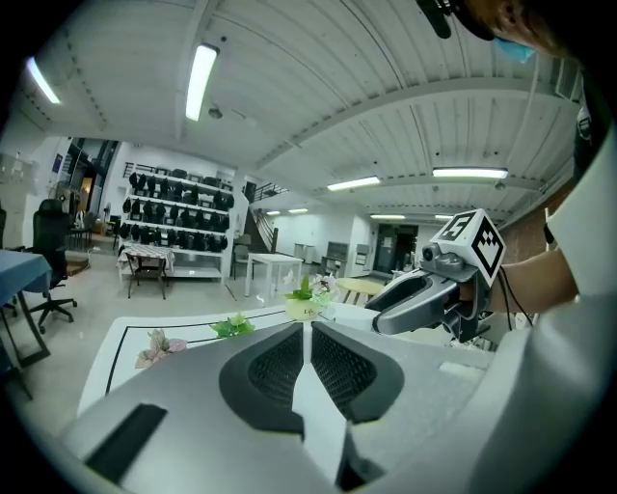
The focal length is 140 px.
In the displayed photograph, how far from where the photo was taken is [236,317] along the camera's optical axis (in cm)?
29.5

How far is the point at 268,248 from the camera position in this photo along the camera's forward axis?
578.8 cm

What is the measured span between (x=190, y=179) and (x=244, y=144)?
1.297 metres

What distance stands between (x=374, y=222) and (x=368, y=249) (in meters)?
1.580

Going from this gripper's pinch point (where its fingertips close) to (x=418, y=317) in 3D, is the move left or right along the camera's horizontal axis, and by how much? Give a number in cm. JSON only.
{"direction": "right", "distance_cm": 11.1}

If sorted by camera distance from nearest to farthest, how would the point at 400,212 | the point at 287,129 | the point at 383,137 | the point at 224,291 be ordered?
the point at 383,137
the point at 287,129
the point at 224,291
the point at 400,212

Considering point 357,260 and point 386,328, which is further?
point 357,260

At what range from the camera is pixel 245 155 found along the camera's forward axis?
9.665 ft

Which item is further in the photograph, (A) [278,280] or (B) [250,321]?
(A) [278,280]

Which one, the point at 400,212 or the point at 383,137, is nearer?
the point at 383,137

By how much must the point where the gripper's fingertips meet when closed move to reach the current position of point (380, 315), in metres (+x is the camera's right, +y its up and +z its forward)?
(0.072, -0.019, 0.031)

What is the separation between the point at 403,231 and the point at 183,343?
651.1cm

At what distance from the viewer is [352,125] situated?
173.4 cm

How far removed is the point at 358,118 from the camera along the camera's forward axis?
1416 mm

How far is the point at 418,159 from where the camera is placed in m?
2.002

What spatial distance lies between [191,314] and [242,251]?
7.204ft

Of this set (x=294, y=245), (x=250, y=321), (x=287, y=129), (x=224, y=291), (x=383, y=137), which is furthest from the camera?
(x=294, y=245)

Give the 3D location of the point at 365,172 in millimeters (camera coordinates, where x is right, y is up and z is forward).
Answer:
(1360, 1765, 2970)

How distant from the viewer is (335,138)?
2.102 m

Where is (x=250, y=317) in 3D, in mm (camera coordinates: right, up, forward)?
(-193, -236, 455)

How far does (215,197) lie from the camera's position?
7.983ft

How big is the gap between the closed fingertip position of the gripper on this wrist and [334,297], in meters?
0.405

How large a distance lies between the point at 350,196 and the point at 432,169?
269.9cm

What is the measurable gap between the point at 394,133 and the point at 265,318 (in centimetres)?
272.3

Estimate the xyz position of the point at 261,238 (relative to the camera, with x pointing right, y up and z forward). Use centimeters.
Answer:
(-176.3, 41.1, 559.4)

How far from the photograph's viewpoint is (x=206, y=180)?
2366mm

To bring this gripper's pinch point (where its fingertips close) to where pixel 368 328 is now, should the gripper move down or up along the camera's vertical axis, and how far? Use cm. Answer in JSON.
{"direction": "down", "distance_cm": 3.6}
